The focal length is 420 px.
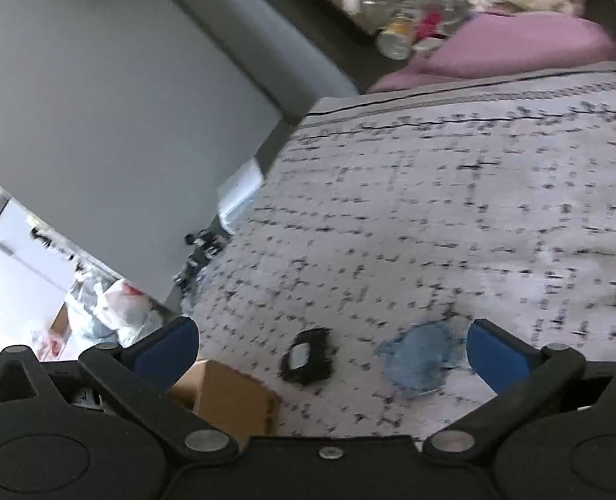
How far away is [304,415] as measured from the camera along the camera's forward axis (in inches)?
14.60

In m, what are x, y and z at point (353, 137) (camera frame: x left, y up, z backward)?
(-0.059, 0.147, -0.531)

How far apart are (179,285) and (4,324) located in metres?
1.655

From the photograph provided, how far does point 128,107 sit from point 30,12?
50.8cm

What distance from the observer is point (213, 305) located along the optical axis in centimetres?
54.8

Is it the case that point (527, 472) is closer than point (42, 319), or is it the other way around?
point (527, 472)

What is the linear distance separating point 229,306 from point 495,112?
0.393 metres

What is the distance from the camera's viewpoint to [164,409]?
0.219ft

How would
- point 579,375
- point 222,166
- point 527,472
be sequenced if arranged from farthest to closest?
1. point 222,166
2. point 579,375
3. point 527,472

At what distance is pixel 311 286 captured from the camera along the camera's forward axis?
1.495 ft

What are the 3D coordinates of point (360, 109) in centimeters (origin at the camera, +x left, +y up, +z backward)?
(-7.4, 19.9, -56.8)

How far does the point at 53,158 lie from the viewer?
3.784 ft

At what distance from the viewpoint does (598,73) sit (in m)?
0.314

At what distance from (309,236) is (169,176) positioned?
109.4 cm

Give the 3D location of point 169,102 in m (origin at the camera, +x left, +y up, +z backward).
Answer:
(0.505, 0.522, -1.384)

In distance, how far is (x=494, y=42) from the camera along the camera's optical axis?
17.75 inches

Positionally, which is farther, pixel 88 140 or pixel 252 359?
pixel 88 140

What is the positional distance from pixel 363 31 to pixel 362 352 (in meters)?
0.542

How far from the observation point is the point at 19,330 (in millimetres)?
2134

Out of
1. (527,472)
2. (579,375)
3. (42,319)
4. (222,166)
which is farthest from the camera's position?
(42,319)

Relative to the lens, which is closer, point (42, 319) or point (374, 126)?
point (374, 126)

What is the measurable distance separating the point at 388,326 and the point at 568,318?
6.24 inches

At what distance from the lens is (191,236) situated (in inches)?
59.49
